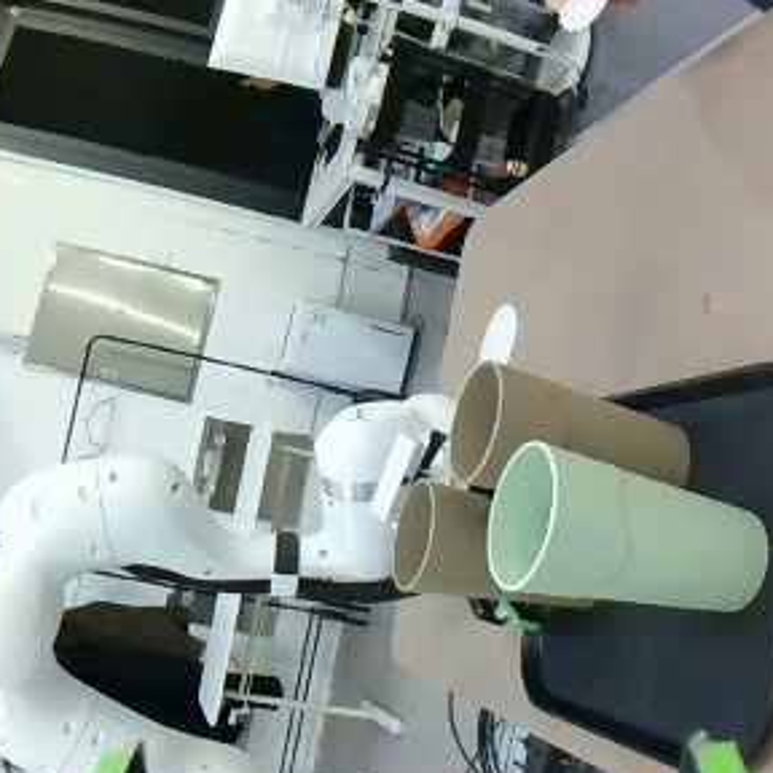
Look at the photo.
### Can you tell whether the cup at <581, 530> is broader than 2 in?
yes

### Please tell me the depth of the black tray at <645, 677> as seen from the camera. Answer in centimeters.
66.6

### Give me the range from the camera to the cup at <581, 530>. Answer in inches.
20.1

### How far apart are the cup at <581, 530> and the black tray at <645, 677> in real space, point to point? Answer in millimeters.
211

